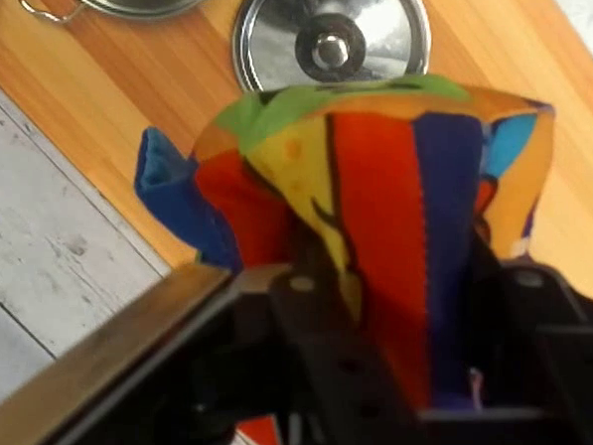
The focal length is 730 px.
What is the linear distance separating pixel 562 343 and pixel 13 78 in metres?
0.385

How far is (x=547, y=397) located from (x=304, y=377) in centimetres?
3.2

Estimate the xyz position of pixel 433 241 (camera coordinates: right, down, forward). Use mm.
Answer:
(25, 3, 136)

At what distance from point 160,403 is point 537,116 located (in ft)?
0.326

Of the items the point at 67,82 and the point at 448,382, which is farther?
the point at 67,82

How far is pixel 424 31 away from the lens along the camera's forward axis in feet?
1.251

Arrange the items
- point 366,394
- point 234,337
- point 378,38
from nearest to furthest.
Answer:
point 366,394 → point 234,337 → point 378,38

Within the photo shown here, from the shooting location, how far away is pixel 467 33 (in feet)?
1.270

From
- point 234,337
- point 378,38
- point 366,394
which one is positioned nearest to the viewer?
point 366,394

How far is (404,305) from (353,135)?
3.3 cm

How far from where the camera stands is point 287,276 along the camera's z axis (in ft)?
0.436

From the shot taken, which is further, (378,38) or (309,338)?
(378,38)

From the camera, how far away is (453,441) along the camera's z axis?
0.094 metres

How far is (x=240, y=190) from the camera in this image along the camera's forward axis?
0.522 ft

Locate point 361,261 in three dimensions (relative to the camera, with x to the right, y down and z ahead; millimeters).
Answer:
(12, 7, 139)

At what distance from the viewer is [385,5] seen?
378 millimetres

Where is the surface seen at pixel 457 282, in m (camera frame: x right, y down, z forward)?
(0.030, 0.011, 0.138)

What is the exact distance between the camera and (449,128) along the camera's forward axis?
0.137m

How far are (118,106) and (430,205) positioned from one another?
32.7 cm

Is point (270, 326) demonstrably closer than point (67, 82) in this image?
Yes

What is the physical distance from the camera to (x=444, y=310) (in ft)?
0.450

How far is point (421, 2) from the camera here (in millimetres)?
383

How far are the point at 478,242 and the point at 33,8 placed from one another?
0.335 metres
